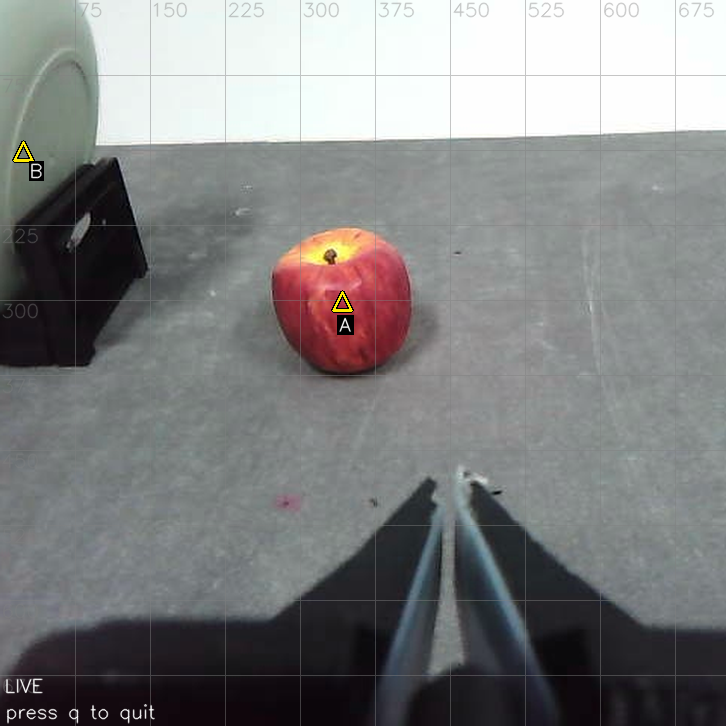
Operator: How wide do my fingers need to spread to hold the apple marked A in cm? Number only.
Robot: 7.1
